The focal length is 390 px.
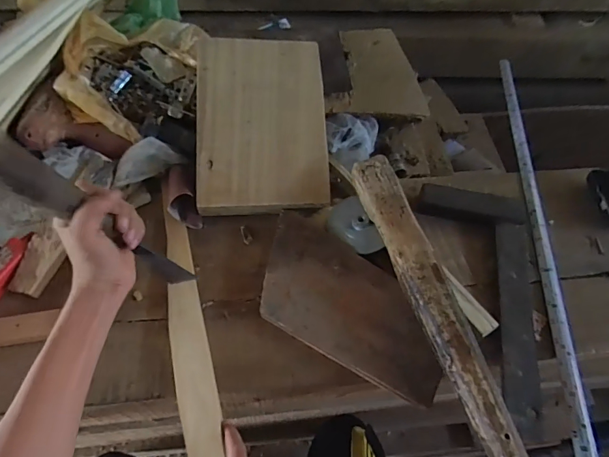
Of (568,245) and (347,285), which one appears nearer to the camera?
(347,285)

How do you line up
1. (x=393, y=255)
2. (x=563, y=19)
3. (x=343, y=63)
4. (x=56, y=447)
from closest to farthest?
(x=56, y=447) → (x=393, y=255) → (x=343, y=63) → (x=563, y=19)

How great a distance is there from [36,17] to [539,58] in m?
1.14

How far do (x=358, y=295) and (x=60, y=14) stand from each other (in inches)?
25.06

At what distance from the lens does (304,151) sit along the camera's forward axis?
1.842 ft

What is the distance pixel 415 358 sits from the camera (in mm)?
431

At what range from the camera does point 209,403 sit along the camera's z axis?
403 mm

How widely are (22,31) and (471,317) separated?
0.76 m

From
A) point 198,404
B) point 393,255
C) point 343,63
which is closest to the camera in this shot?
point 198,404

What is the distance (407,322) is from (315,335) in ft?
0.36

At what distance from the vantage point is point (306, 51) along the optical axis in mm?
622

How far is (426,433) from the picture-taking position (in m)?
0.73

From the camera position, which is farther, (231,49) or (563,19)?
(563,19)

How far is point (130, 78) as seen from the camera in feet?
2.05

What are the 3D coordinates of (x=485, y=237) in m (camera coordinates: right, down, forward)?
(0.252, 0.012, 0.541)

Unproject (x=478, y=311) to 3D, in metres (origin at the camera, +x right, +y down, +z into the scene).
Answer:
(0.204, 0.098, 0.456)

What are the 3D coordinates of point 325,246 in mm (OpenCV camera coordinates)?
(27, 24, 514)

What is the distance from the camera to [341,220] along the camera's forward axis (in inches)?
21.45

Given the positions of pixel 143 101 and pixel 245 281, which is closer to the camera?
pixel 245 281

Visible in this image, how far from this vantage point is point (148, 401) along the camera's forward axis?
1.384 feet

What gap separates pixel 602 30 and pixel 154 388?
1.23 metres

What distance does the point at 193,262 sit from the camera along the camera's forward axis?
1.703ft

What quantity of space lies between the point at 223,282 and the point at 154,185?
0.668ft
